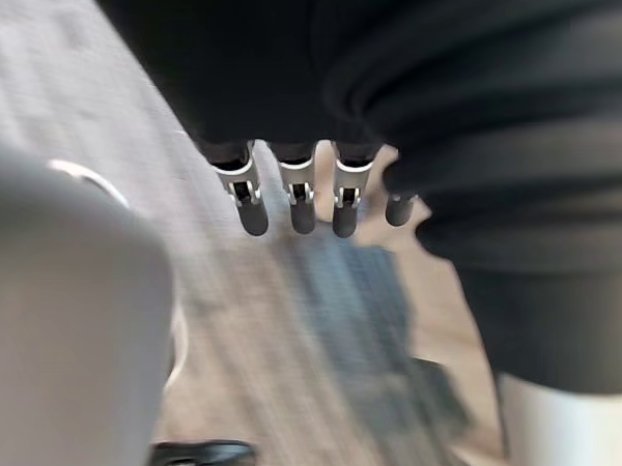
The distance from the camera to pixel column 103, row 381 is 106mm.
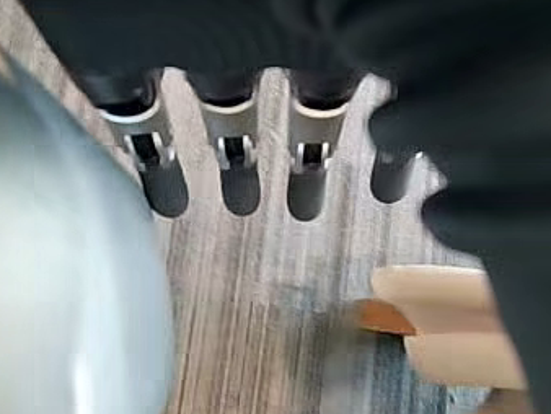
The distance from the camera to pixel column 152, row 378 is 112mm.
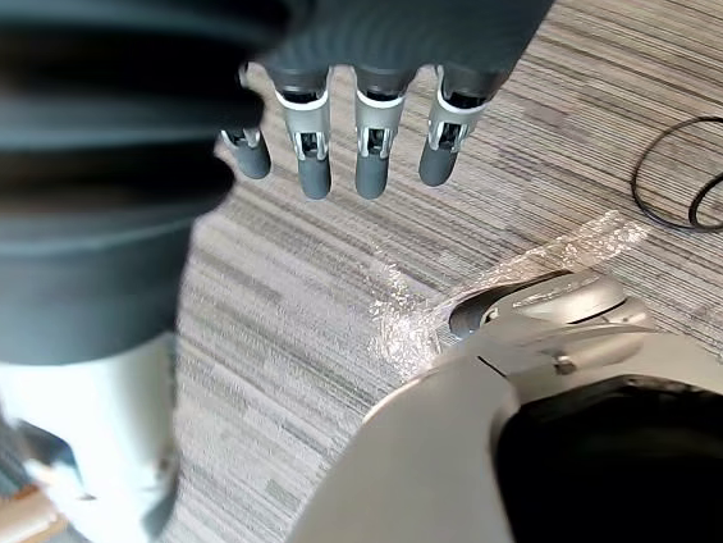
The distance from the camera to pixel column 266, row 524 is 593mm.
